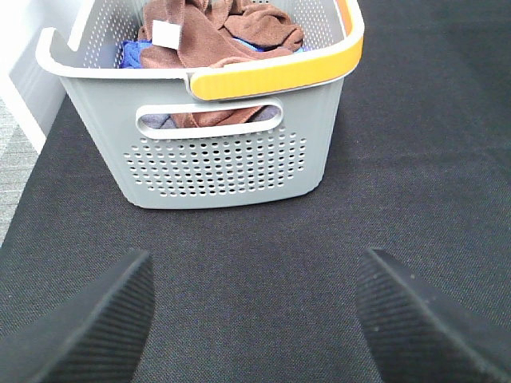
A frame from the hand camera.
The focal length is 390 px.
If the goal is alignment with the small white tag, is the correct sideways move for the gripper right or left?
left
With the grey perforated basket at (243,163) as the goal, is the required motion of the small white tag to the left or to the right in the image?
right
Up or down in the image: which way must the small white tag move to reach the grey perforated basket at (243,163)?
down
